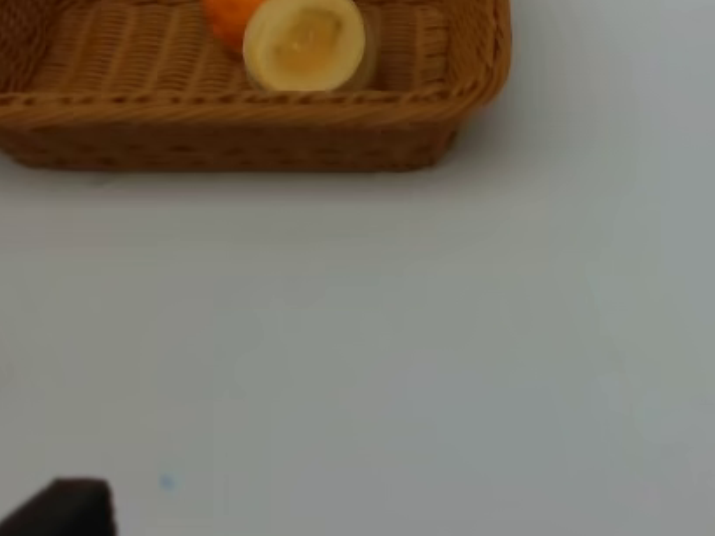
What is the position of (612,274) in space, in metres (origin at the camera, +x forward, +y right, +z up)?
(0.470, 0.116, -0.003)

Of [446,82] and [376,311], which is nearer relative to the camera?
[376,311]

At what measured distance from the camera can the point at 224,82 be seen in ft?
1.885

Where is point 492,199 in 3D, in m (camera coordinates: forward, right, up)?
(0.512, 0.066, 0.033)

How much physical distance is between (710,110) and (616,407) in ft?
0.662

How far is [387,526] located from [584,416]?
0.091m

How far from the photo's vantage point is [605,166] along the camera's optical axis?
1.706 ft

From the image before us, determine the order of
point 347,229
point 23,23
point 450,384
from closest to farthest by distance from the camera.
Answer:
point 450,384 → point 347,229 → point 23,23

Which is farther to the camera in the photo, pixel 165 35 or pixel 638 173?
pixel 165 35

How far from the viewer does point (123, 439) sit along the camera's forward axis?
43.4 centimetres

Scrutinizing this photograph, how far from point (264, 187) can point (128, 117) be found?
8.1 cm

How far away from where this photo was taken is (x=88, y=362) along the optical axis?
1.523 ft

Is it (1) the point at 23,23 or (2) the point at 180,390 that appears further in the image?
(1) the point at 23,23

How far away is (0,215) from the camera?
0.534m

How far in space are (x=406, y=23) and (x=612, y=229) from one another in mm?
191

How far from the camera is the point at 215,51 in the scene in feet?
1.958

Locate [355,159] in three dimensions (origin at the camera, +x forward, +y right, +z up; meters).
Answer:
(0.520, -0.001, 0.054)

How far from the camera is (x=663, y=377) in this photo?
429 mm

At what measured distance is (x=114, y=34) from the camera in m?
0.618

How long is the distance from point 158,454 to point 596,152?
0.260 metres

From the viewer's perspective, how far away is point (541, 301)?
0.463m

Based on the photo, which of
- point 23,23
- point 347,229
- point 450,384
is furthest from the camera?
point 23,23
